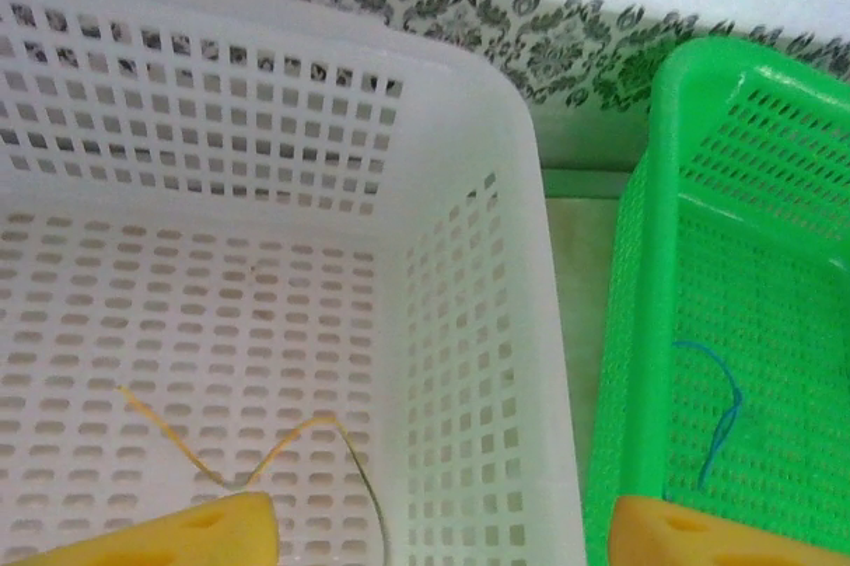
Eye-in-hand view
How far forward is the white basket at [476, 401], measured from the fingertips along where the gripper points? A rough figure will do.
Answer: 10 cm.
Is the green basket at [637, 371] on the gripper's right or left side?
Answer: Right.
how far ahead along the gripper direction is the green basket at [637, 371]
A rough figure will do.
Answer: 11 cm.
hand lined up w/ the white basket at [476, 401] to within 2.8 cm? Answer yes or no.
Answer: No.
